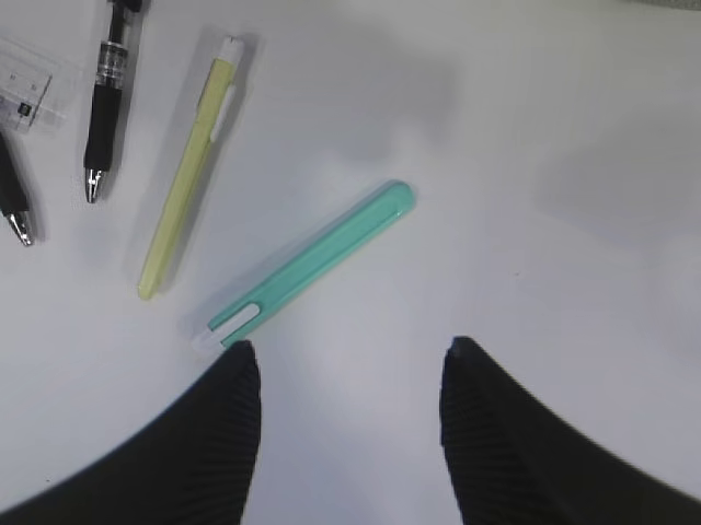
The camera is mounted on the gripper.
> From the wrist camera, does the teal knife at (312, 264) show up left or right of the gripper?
That's left.
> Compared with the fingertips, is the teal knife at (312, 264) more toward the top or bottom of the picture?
The teal knife at (312, 264) is closer to the top edge than the fingertips.
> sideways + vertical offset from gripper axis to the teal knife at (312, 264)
Move 14 millimetres to the left and 44 millimetres down.
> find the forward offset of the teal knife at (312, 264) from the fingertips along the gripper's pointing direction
Approx. 131 millimetres.
